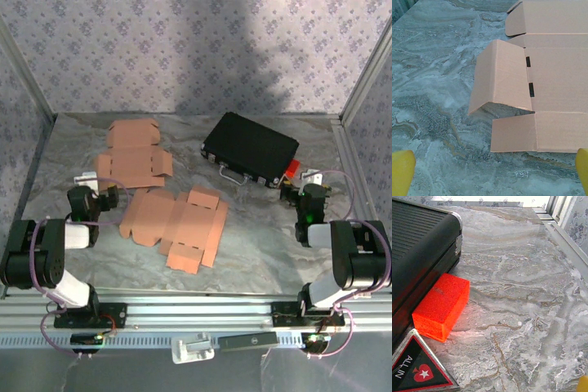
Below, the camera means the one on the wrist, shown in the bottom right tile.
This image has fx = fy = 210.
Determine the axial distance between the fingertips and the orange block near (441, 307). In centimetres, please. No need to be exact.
9 centimeters
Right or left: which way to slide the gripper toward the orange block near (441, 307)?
Left
